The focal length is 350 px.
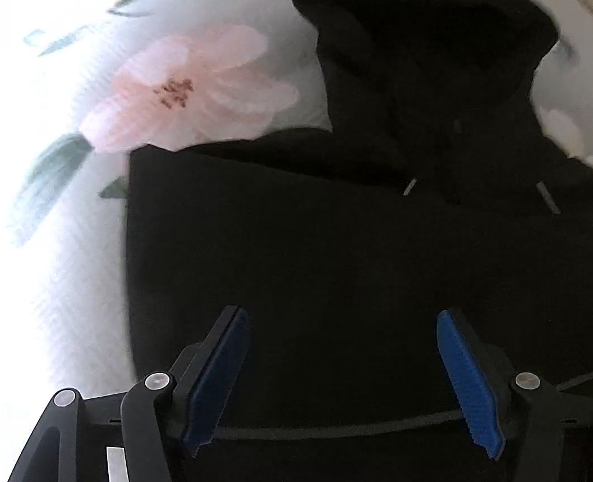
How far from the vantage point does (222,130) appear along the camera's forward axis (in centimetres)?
27.5

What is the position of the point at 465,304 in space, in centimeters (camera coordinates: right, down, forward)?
(11.1, 4.4, 20.7)

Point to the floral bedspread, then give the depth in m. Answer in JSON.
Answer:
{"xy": [184, 89], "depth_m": 0.294}

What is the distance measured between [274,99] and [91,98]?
19.9 cm

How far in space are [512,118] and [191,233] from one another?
276 mm

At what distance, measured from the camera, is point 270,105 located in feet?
0.94

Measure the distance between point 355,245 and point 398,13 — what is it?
0.24m

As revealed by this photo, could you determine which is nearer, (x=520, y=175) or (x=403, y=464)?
(x=403, y=464)

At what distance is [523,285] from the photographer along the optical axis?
0.694 feet

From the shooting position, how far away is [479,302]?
0.682ft

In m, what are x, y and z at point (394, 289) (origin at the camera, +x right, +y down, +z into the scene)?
(0.062, 0.031, 0.211)

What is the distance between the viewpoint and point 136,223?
21.2 cm

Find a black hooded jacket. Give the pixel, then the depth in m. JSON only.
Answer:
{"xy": [386, 241], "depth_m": 0.221}

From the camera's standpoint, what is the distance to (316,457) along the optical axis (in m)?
0.17

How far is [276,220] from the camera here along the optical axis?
220 millimetres

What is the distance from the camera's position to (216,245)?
21.0 cm

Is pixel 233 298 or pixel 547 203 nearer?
pixel 233 298

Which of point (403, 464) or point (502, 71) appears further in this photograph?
point (502, 71)

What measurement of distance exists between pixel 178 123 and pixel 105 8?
12.20 inches
